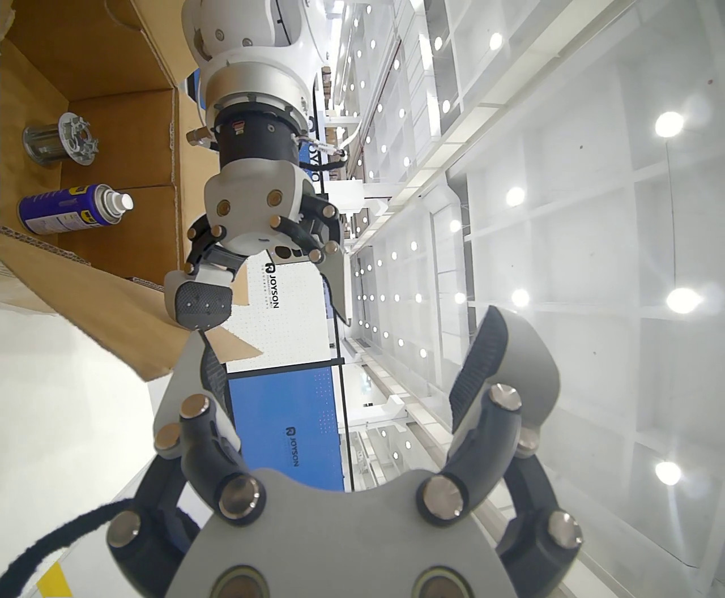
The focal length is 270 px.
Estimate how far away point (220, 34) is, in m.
0.17
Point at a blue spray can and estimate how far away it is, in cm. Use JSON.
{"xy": [69, 209], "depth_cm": 27.6}
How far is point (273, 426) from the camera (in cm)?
248.0
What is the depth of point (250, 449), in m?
2.46
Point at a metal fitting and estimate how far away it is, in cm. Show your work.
Location: (60, 137)
Edges: (60, 116), (60, 161)
Span in pixels = 161 - 116 = 45 px
Actual span ~ 4.9 cm
Distance from the camera = focal length * actual span / span in pixels = 270 * 4.9 / 45 = 29.4 cm
